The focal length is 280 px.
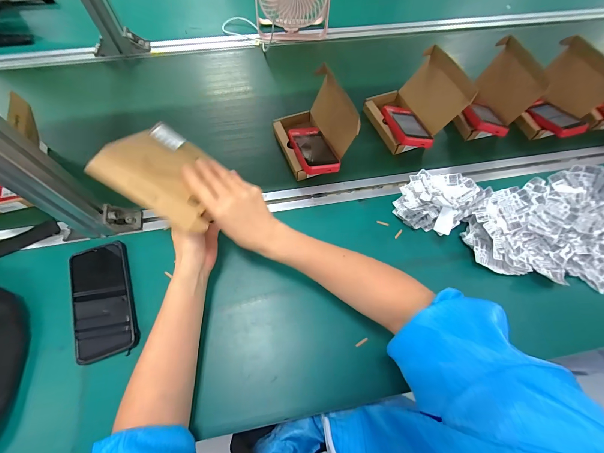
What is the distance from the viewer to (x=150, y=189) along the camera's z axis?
32.9 cm

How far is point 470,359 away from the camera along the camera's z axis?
0.794ft

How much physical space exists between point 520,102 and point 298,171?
18.19 inches

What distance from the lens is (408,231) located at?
0.491m

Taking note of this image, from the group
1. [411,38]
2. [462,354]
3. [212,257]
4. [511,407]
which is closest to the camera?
[511,407]

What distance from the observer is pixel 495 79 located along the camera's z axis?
591 millimetres

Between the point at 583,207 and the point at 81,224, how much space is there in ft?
2.445

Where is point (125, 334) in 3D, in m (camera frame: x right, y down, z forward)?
(-0.247, 0.151, 0.396)

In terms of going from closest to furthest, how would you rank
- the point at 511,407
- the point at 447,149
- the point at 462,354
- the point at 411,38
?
the point at 511,407 < the point at 462,354 < the point at 447,149 < the point at 411,38

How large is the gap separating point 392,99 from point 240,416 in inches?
24.90

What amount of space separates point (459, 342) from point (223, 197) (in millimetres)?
295

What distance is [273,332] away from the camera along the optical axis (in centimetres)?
42.7

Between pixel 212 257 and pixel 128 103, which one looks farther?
pixel 128 103

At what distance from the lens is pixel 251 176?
65.5 centimetres

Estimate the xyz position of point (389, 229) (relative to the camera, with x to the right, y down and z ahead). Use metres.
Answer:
(0.151, 0.005, 0.490)

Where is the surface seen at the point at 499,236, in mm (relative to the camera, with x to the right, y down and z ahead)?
(307, 15, 441)

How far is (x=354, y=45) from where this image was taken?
2.398 ft

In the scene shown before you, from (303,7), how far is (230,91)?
0.863 feet

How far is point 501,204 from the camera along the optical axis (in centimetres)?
44.4

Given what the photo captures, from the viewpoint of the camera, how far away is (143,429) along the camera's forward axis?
0.284 metres

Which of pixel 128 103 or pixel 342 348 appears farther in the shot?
pixel 128 103

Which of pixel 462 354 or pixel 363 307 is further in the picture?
pixel 363 307

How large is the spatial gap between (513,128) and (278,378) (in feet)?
2.251
